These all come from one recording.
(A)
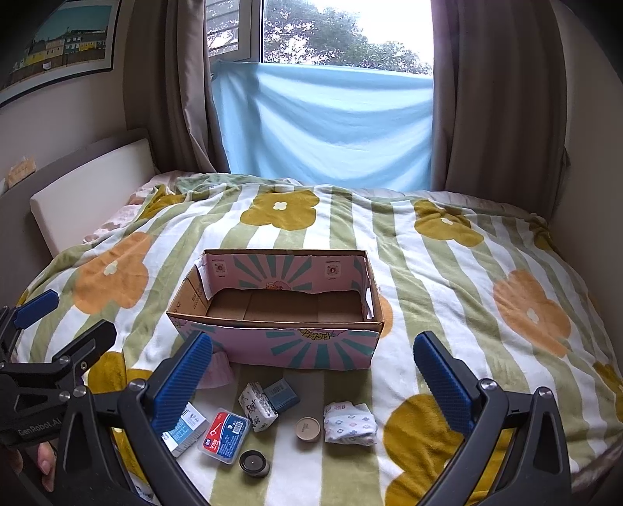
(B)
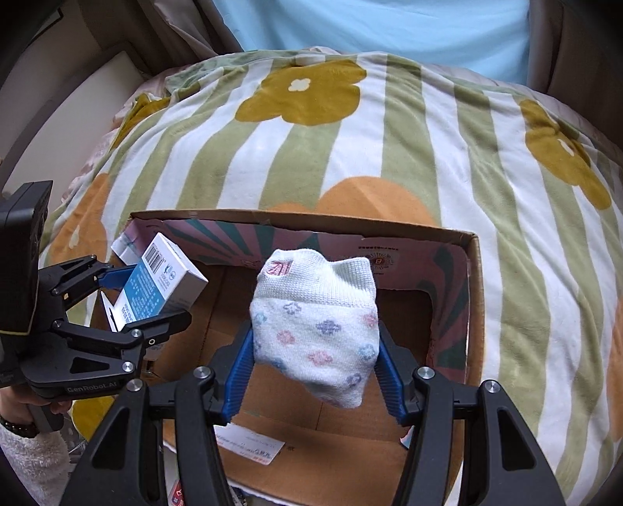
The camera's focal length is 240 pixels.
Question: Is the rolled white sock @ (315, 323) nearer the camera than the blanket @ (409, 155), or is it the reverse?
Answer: rolled white sock

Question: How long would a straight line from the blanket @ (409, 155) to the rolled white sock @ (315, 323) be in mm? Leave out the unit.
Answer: 276

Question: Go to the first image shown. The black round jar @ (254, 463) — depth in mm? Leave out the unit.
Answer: 223

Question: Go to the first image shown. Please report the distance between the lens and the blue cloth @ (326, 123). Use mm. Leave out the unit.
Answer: 996

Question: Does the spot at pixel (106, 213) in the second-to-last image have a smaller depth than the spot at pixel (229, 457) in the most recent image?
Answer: Nope

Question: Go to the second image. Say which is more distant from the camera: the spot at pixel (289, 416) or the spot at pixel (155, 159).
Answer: spot at pixel (155, 159)

